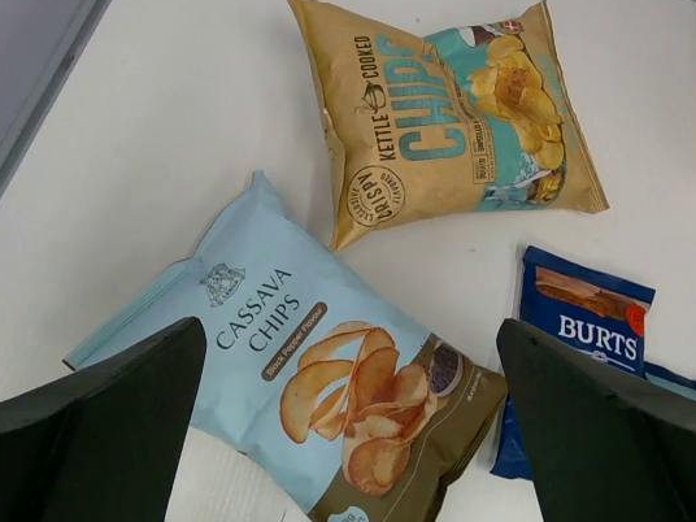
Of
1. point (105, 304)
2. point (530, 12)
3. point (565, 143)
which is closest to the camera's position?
point (105, 304)

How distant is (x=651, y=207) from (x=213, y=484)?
48.2 cm

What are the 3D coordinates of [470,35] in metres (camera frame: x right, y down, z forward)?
(0.109, -0.200, 0.446)

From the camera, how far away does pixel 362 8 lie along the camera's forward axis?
19.71 inches

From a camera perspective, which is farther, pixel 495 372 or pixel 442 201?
pixel 495 372

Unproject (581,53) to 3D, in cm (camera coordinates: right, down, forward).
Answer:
(25.2, -22.5, 54.0)

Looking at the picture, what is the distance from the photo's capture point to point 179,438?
5.09 inches

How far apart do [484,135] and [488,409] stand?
0.211 metres

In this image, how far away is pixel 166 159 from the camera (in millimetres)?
424

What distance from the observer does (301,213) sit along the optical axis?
0.433 m

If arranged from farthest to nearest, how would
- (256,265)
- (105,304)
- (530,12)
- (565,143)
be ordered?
(530,12), (565,143), (105,304), (256,265)

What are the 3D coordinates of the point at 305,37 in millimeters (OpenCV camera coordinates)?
(-33, -174, 394)

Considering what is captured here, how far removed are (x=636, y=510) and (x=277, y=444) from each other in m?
0.260

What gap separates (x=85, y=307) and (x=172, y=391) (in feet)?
0.991

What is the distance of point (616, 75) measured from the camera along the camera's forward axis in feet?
1.777

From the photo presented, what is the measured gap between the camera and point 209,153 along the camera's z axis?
0.432 meters

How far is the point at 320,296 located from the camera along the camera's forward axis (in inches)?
13.32

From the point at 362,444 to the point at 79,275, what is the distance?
0.248m

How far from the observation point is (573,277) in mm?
444

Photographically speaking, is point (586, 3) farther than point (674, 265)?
Yes

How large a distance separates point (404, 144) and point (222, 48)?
20.6 cm

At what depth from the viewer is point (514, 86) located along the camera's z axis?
435 mm
